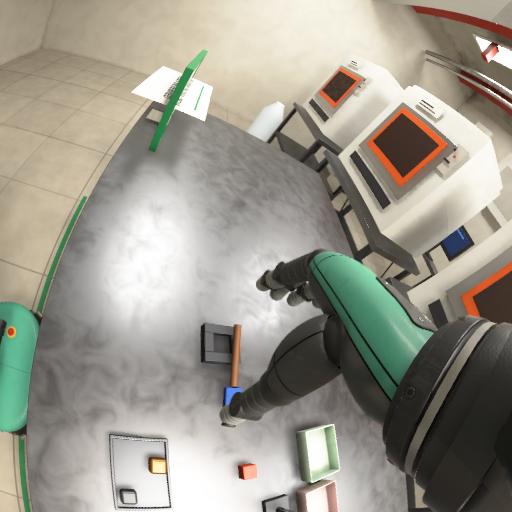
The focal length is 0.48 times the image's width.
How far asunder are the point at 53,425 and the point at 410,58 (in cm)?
548.8

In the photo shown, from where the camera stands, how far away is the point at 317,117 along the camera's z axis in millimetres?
2576

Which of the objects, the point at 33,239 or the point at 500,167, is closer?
the point at 33,239

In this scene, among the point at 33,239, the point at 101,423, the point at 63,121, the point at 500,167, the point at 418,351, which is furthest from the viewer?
the point at 500,167

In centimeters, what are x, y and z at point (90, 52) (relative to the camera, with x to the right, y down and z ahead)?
(-264.0, -324.6, 230.3)

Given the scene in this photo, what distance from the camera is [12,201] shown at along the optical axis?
1010mm

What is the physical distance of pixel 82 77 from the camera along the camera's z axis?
2.04 metres

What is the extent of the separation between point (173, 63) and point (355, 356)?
14.170 feet

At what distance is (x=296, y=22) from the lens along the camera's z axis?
2.46m

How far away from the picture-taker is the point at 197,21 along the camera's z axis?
7.681 ft

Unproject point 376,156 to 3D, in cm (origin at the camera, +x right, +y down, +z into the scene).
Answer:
(96.7, -79.8, 169.7)

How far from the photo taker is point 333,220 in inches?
46.38

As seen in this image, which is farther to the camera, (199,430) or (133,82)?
(133,82)

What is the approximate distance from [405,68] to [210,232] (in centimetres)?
491.2

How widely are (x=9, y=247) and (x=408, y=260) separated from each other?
2875mm

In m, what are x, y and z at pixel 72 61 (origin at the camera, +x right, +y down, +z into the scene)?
(-2.765, -2.931, 2.110)

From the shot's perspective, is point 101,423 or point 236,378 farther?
point 236,378

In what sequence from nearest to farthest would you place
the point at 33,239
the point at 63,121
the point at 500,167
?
the point at 33,239
the point at 63,121
the point at 500,167

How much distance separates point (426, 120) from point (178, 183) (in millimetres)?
1794

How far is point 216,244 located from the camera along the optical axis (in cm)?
64.3

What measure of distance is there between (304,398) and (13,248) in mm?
1612

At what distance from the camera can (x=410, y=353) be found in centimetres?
6.2

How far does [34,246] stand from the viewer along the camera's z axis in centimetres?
101.9
